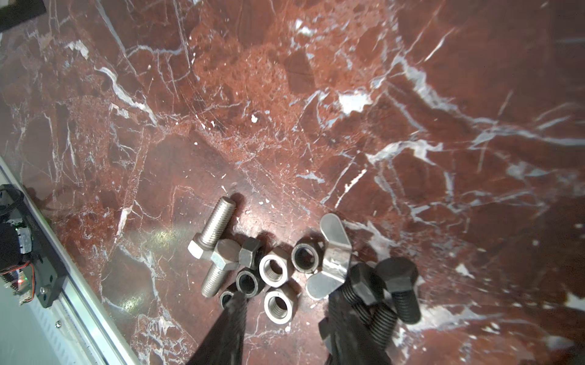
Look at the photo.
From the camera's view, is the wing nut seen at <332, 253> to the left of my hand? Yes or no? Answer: no
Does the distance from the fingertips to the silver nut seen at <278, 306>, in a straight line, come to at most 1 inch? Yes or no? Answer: no
